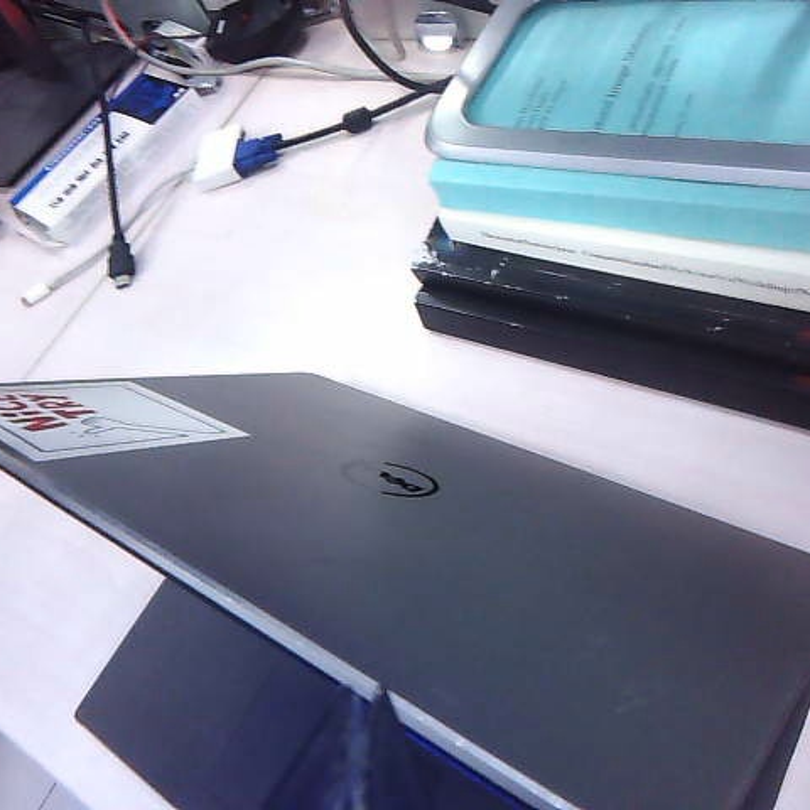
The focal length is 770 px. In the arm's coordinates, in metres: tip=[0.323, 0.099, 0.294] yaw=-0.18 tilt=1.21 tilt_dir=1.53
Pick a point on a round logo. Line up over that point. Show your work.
Round logo: at (395, 481)
Where the gripper would land: (505, 790)
Gap right in the picture: about -0.068 m
Gap up in the picture: about 0.128 m
Picture right, in the arm's axes = (cos(yaw), sin(yaw)) = (cos(-0.18), sin(-0.18)) = (0.984, -0.179)
Picture up, in the arm's axes = (-sin(yaw), cos(yaw)) = (0.179, 0.984)
Move = gap right * picture right + gap up * picture up = -0.068 * (0.984, -0.179) + 0.128 * (0.179, 0.984) = (-0.044, 0.138) m
Goal = tip + move = (0.323, 0.099) + (-0.044, 0.138) = (0.279, 0.237) m
Length of the move = sqrt((-0.044)^2 + 0.138^2) = 0.145 m
Lined up before the move (within 0.02 m)? 0.145 >= 0.02, so no
